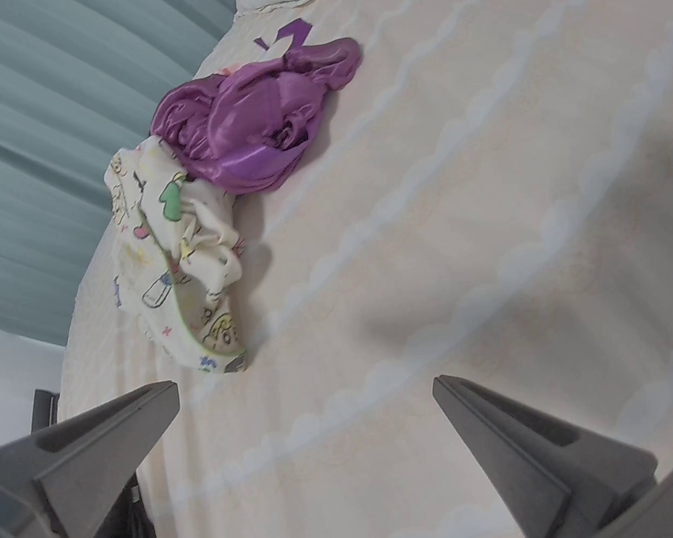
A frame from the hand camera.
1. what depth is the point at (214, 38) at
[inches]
About 38.6 in from the camera.
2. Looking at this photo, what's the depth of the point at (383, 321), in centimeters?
The camera is 14.8 cm from the point at (383, 321).
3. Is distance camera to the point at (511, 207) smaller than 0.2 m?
Yes.
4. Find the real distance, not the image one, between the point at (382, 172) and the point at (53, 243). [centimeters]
~206.5 cm
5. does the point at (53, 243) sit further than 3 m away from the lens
No.
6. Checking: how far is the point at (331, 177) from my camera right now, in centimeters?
Close to 20.4 cm.
